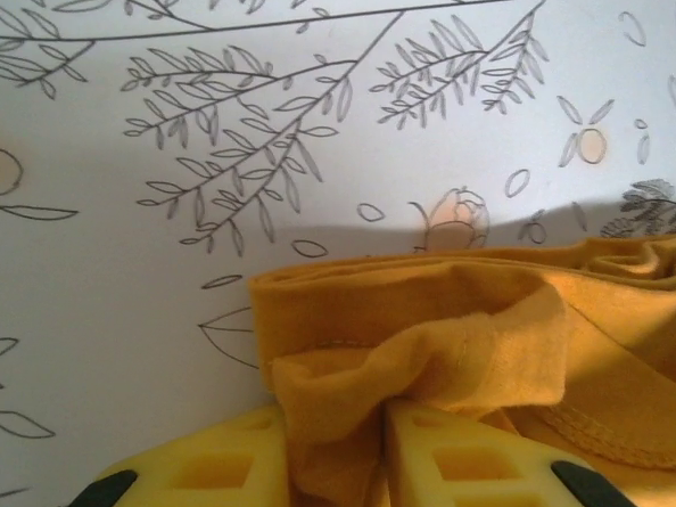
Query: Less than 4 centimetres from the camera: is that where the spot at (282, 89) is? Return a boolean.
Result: False
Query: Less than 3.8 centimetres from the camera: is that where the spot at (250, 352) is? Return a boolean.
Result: False
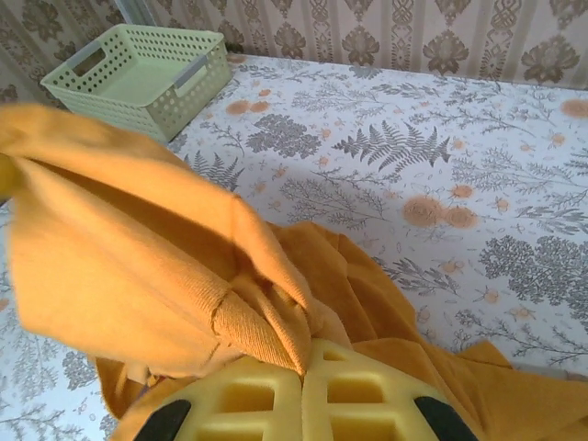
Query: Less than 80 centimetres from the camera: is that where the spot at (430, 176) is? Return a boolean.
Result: True
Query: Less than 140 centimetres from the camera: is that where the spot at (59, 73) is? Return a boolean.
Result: True
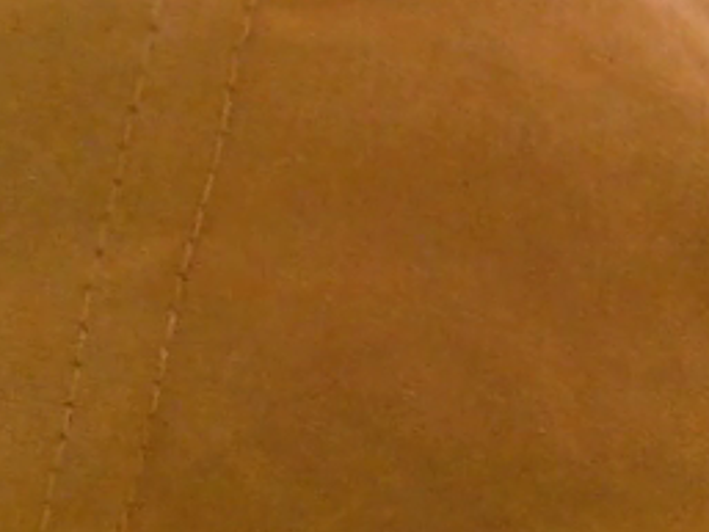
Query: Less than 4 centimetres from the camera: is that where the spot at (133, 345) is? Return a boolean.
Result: False
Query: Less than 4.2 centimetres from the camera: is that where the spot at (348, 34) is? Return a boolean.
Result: False
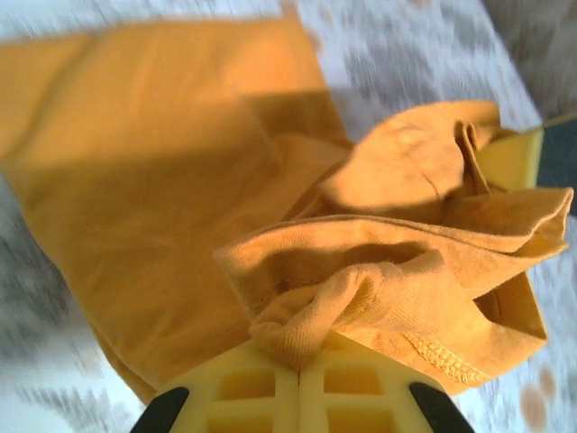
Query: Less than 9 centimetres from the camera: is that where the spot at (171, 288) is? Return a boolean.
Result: False
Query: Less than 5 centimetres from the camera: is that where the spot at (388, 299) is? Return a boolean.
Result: False
